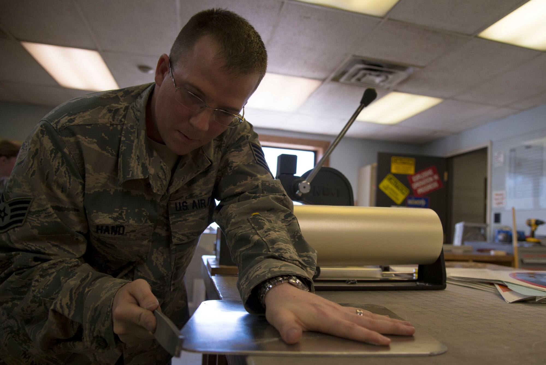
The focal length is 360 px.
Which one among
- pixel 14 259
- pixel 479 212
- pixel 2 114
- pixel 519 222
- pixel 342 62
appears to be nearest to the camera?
pixel 14 259

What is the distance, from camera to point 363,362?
1.25ft

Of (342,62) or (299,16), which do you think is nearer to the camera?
(299,16)

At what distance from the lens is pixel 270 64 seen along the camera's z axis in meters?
3.05

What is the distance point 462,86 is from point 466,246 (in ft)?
5.01

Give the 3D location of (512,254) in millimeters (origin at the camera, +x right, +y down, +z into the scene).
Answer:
(1907, 577, 2900)

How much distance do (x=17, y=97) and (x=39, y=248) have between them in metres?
4.61

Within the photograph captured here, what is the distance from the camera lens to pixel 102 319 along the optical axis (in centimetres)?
53

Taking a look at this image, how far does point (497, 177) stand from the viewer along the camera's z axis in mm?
4047

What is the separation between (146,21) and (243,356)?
8.55 ft

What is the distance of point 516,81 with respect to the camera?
3129mm

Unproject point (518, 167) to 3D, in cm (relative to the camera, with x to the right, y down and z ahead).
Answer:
(254, -16, 376)

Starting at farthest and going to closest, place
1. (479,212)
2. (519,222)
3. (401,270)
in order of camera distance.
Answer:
(479,212)
(519,222)
(401,270)

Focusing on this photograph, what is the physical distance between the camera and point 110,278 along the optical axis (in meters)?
0.58

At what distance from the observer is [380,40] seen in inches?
102

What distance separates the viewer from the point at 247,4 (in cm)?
224

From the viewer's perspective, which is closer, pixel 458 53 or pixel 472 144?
pixel 458 53

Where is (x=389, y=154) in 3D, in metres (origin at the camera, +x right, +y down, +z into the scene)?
(1.42, -0.33, 4.41)

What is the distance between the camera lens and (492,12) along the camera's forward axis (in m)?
2.20

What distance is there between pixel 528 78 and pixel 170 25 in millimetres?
2915

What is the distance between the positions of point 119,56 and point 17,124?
7.60ft
